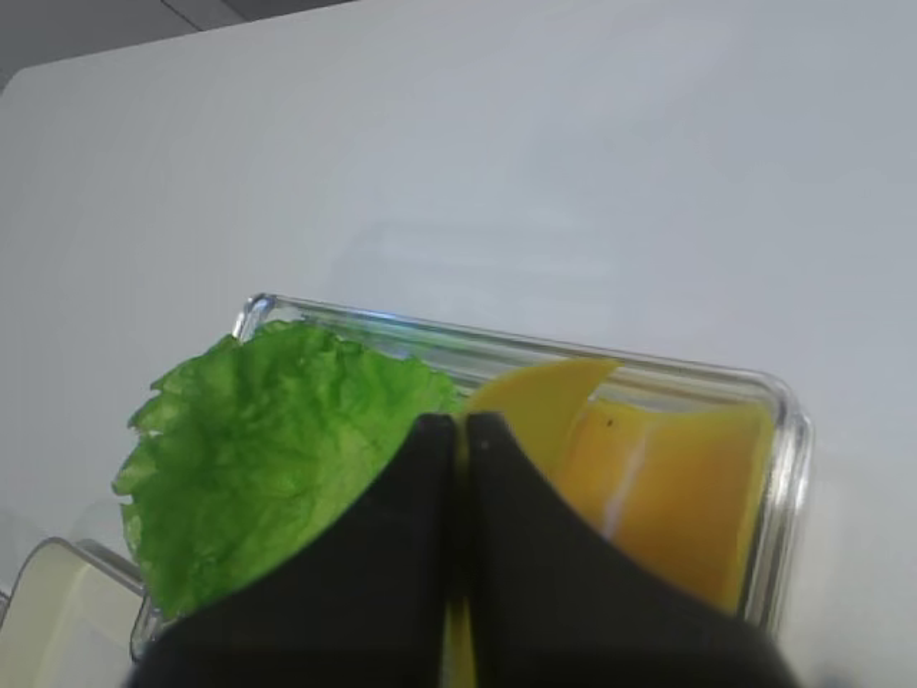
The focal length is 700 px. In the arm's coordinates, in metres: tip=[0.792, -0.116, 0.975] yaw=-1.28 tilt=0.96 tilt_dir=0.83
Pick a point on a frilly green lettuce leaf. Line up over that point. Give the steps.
Frilly green lettuce leaf: pixel (265, 450)
Where the gripper would land: (642, 519)
Error right in the image ≈ -0.136 m
Error up in the image ≈ 0.033 m
Image right, in the arm's axes = (cos(yaw), sin(yaw)) = (cos(-1.28), sin(-1.28)) = (0.287, -0.958)
Image up, in the arm's axes = (-sin(yaw), cos(yaw)) = (0.958, 0.287)
Move = error right × image right + error up × image up = -0.136 × (0.287, -0.958) + 0.033 × (0.958, 0.287) = (-0.007, 0.140) m
New position = tip + move = (0.792, -0.116) + (-0.007, 0.140) = (0.785, 0.024) m
Distance to move = √((-0.007)² + 0.140²) = 0.140 m
Lined up to begin with (within 0.02 m)? 0.140 ≥ 0.02, so no
